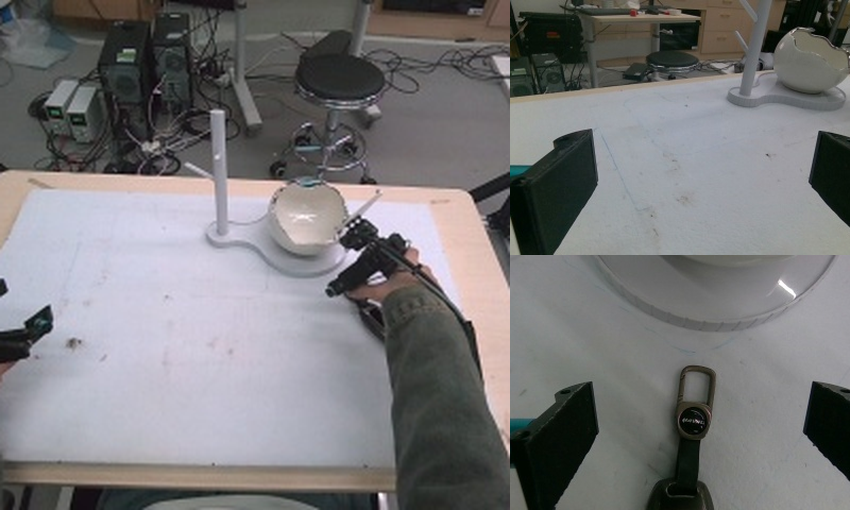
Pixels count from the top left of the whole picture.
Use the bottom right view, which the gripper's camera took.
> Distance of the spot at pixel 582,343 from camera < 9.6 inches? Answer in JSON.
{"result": true}
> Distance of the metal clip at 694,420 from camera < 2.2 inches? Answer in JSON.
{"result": false}
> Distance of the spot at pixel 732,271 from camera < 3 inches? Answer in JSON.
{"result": false}
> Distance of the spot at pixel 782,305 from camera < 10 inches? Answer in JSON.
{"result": true}
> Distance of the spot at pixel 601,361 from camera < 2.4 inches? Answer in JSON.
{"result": false}
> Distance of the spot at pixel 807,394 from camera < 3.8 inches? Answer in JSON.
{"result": false}
